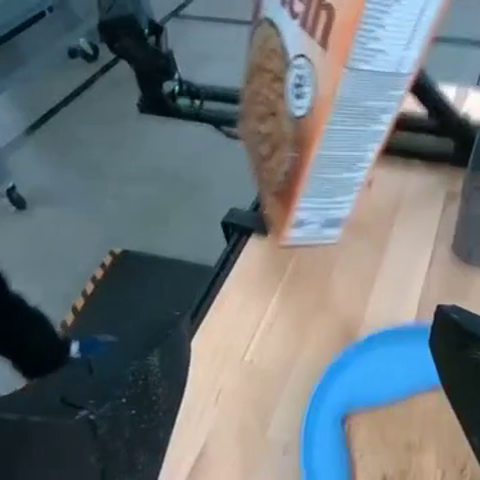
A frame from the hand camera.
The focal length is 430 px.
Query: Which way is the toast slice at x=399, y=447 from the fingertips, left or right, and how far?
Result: Right by 8.0 cm.
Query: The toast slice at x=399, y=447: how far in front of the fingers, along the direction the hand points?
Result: About 14.7 cm.
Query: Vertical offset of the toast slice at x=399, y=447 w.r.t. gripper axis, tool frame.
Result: Down by 19.5 cm.
